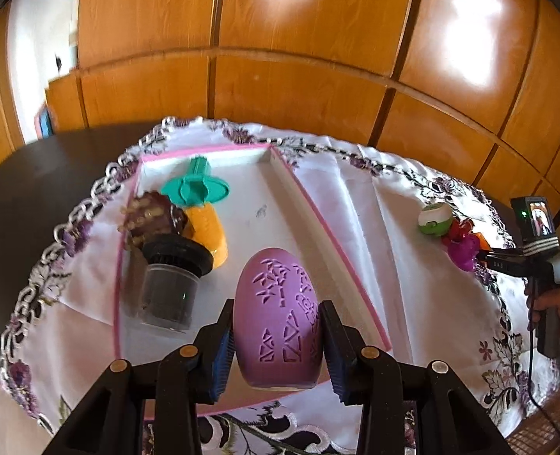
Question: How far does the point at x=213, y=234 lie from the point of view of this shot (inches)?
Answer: 7.9

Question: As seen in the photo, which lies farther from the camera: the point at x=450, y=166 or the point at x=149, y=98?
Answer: point at x=450, y=166

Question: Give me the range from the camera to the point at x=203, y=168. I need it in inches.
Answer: 10.2

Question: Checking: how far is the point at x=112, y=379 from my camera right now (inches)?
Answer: 2.0

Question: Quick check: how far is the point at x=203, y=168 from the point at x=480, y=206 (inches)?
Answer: 23.1

